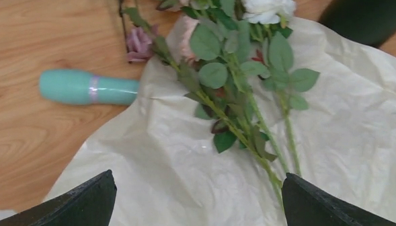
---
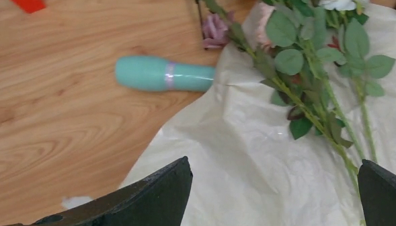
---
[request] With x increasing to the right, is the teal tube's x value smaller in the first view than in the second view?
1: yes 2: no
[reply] 1
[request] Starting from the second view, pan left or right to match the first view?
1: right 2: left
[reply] 1
